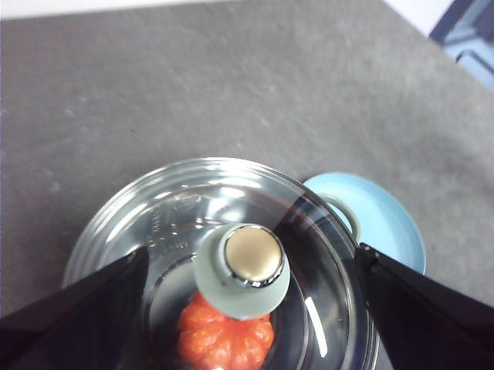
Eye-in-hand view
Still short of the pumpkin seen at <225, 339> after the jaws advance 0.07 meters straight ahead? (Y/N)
Y

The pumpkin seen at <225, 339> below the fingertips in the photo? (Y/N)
Y

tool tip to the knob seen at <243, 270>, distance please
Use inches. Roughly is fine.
4

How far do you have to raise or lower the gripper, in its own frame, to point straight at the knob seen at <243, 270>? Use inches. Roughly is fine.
2 down

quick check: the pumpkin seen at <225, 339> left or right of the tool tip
left

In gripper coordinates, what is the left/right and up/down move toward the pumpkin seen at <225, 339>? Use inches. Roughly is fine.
1 to the left, then 5 down

